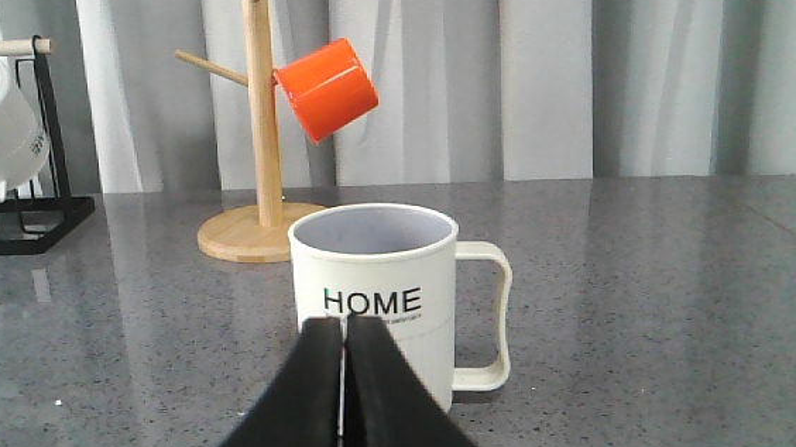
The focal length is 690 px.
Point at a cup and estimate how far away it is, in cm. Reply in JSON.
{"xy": [364, 258], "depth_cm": 30.0}
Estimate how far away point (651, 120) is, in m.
0.725
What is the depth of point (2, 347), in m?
0.446
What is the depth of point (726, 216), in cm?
61.5
